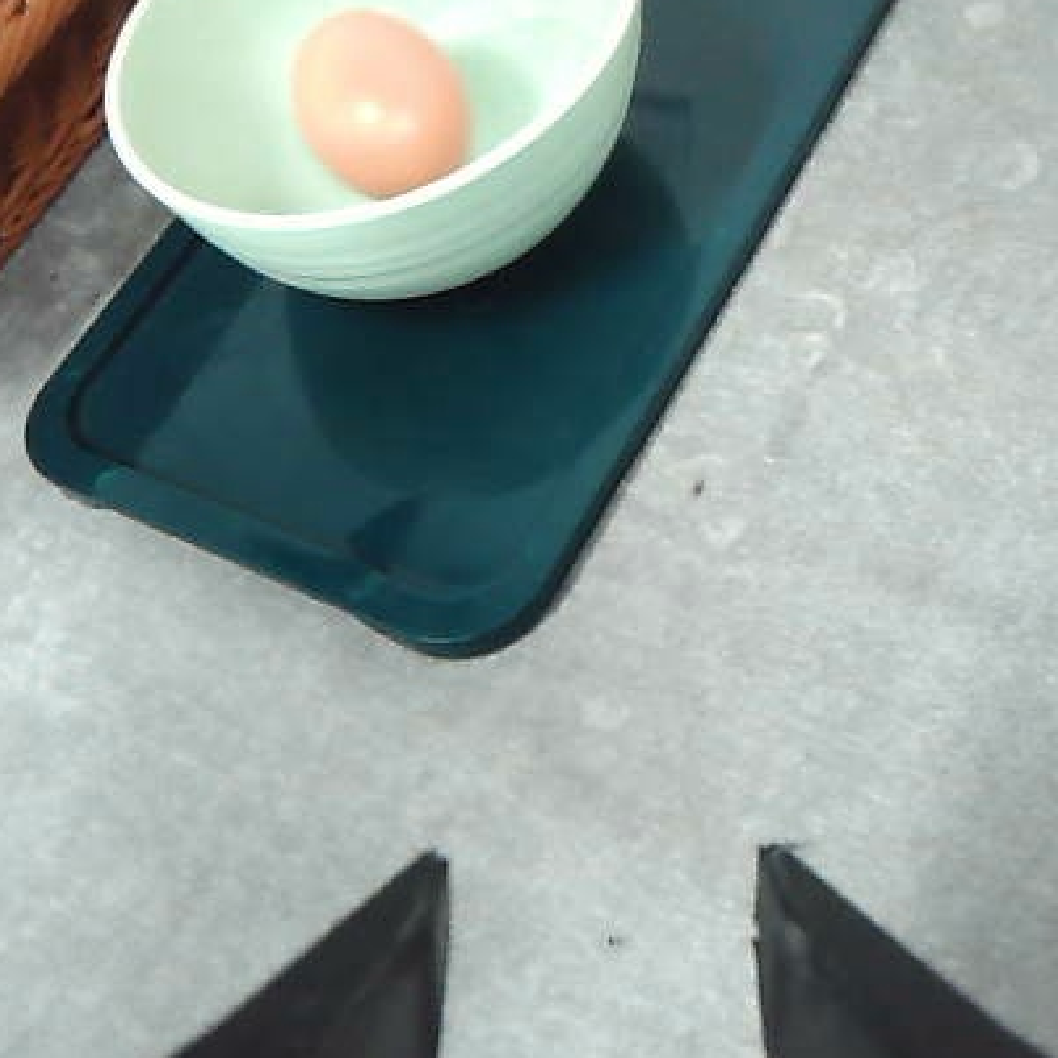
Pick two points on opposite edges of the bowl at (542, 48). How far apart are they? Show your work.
True size: about 11.5 cm
Edges: (111, 137), (615, 137)
Size in pixels = 615 - 111 = 504 px
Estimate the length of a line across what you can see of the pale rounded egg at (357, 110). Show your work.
True size: about 4.3 cm
Edges: (305, 137), (453, 63)
Size in pixels = sqrt((453 - 305)^2 + (137 - 63)^2) = 165 px
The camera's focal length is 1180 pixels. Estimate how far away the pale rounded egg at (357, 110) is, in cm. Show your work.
Depth = focal length * true size / size in pixels = 1180 * 4.3 / 165 = 30.8 cm
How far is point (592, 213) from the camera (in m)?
0.319
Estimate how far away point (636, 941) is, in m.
0.238
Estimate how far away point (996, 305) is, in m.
0.284
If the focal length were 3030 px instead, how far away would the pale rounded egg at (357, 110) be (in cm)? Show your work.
Depth = focal length * true size / size in pixels = 3030 * 4.3 / 165 = 79.0 cm
